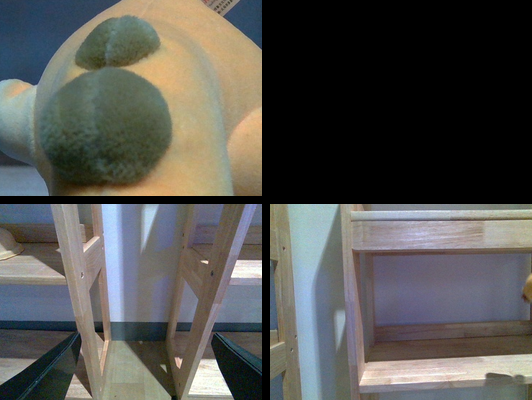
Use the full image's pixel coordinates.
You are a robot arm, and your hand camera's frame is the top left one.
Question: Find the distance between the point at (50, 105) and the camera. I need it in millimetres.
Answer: 63 mm.

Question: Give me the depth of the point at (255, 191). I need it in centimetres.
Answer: That's 11.6 cm.

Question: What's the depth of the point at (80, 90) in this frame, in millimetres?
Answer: It's roughly 62 mm from the lens.

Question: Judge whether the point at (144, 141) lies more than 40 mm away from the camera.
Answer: yes

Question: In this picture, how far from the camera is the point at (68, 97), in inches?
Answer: Somewhere near 2.4 in.

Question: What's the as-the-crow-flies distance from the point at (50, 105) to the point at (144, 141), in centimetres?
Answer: Looks like 2.3 cm.

